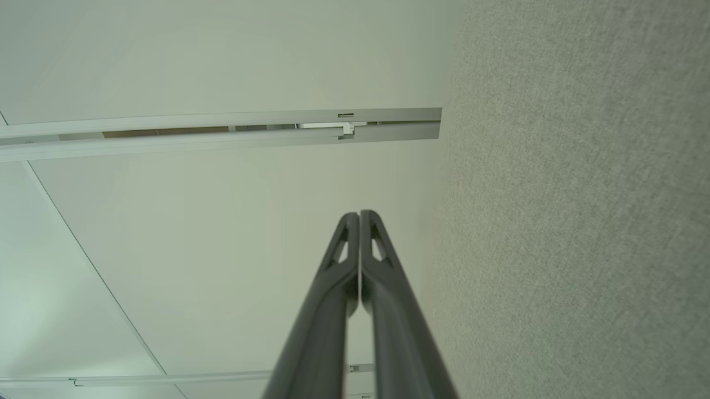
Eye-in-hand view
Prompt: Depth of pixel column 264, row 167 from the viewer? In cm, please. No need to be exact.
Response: About 75 cm.

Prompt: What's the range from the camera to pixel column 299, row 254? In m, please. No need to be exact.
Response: Depth: 0.90 m.

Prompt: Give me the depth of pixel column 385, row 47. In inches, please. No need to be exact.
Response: Roughly 25 in.

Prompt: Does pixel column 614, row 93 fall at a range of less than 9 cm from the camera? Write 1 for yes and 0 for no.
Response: 0

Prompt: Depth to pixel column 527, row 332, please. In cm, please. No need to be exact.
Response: I'd say 22 cm.

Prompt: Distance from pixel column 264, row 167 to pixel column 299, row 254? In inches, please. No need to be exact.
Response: I get 11 in.

